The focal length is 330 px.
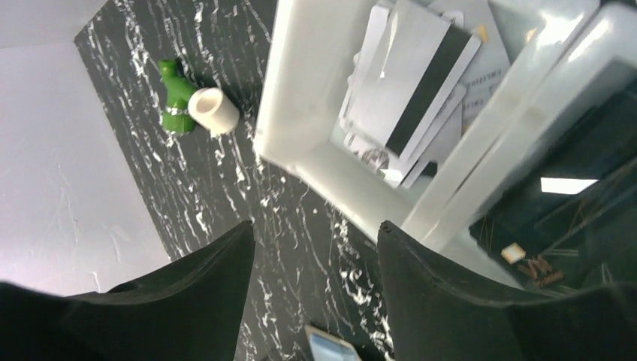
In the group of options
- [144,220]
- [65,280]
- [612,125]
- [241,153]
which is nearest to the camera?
[612,125]

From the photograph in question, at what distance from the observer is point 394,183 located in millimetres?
236

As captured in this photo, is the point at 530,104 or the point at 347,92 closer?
the point at 530,104

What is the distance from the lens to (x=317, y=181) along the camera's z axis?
0.249m

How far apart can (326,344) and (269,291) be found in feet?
0.381

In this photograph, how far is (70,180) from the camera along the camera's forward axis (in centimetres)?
63.5

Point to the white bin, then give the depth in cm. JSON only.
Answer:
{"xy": [300, 98], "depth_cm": 21.0}

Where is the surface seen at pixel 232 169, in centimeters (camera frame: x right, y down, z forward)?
(-10.9, -1.8, 40.9)

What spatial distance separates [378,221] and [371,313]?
6.01 inches

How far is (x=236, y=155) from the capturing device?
389 millimetres

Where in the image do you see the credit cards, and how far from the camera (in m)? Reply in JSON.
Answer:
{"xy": [413, 83], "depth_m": 0.196}

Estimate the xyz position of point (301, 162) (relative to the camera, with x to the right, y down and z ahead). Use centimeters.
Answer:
(-1.4, -1.6, 25.4)

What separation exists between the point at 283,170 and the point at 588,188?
25.0 cm

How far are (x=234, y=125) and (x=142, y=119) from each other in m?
0.298

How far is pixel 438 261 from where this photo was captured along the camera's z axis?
9.5 centimetres

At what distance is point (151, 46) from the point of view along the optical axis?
424 mm

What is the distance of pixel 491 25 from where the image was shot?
0.525ft

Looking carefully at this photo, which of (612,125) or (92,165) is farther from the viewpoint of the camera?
(92,165)

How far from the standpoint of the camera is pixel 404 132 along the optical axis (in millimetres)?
214
